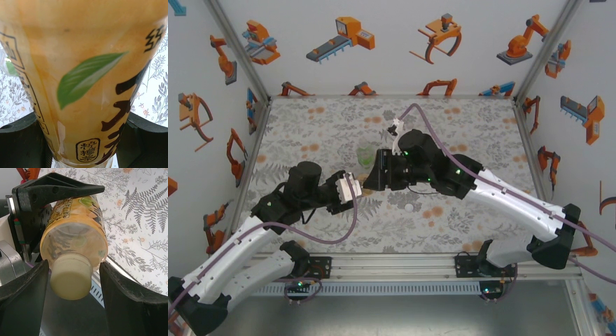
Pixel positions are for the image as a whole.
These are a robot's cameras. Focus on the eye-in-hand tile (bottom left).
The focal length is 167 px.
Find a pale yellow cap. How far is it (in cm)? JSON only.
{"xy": [70, 279], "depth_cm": 12.5}
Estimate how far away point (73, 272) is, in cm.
12.4
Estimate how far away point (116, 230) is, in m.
0.429
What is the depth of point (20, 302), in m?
0.074
